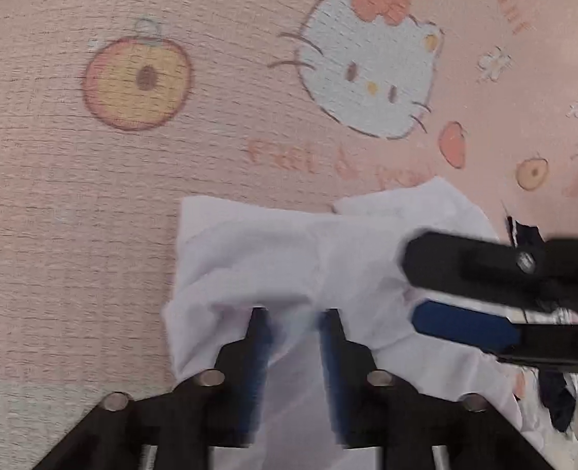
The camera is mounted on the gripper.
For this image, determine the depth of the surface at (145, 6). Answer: approximately 15.3 centimetres
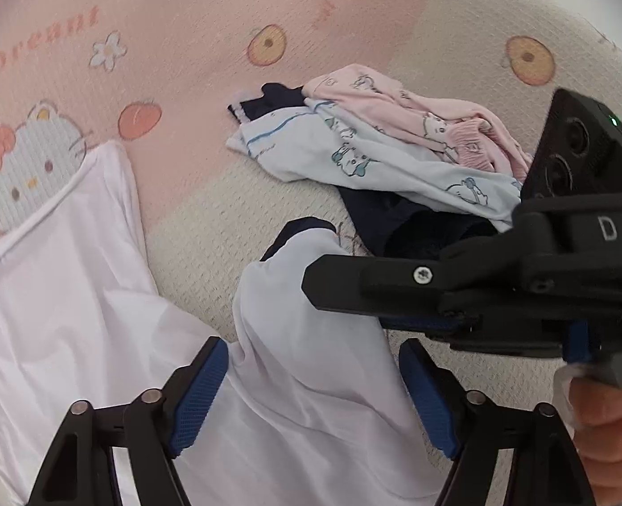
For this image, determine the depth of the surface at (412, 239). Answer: approximately 18.9 centimetres
